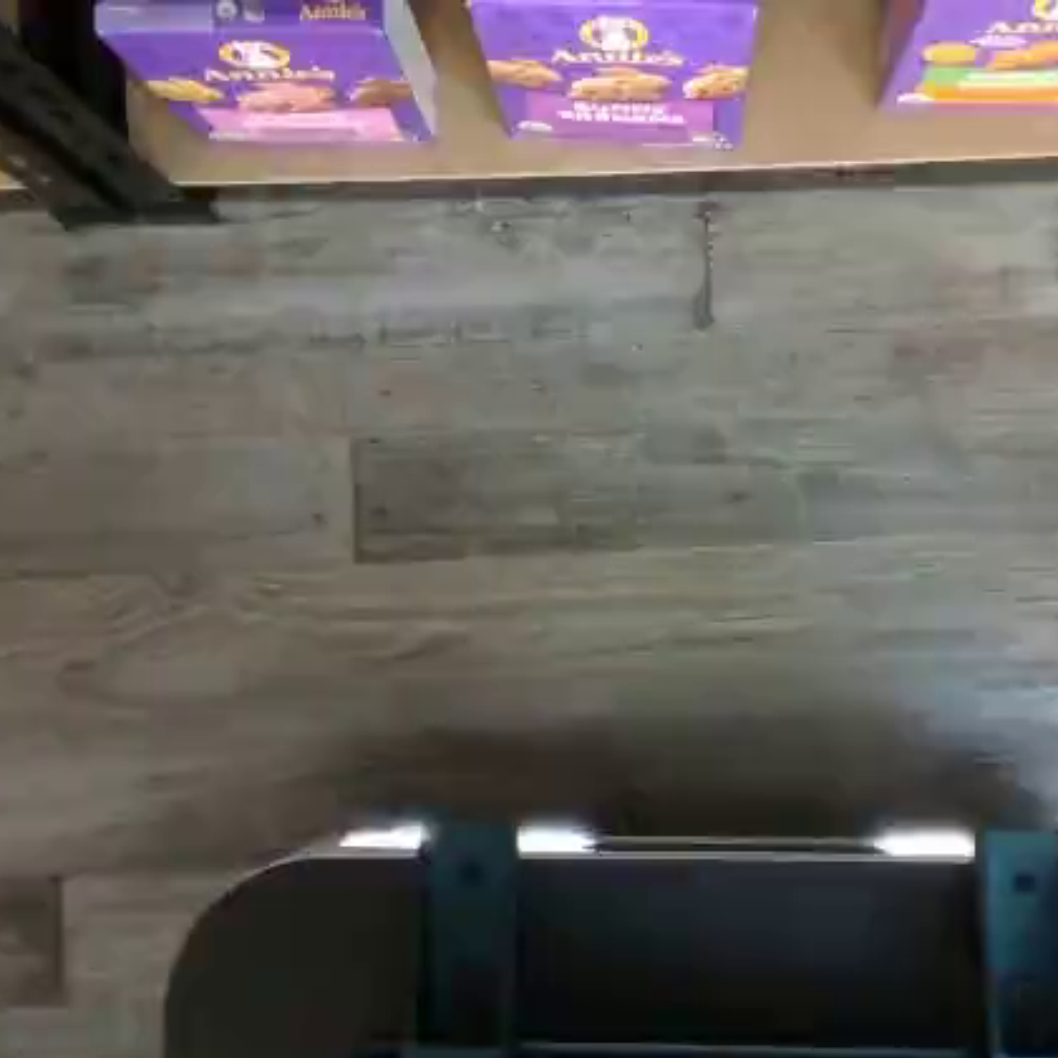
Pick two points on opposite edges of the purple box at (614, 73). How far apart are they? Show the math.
Actual size ≈ 13.7 cm
Endpoints: (489, 73), (746, 73)
Size in pixels = 746 − 489 = 257 px
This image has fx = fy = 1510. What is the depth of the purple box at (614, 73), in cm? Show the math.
Depth = focal length × actual size / size in pixels = 1510 × 13.7 / 257 = 80.5 cm
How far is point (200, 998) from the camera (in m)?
0.671
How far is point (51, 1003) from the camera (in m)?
1.001
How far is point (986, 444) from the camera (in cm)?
98.6
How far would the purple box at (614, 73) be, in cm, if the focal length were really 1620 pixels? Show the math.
Depth = focal length × actual size / size in pixels = 1620 × 13.7 / 257 = 86.4 cm
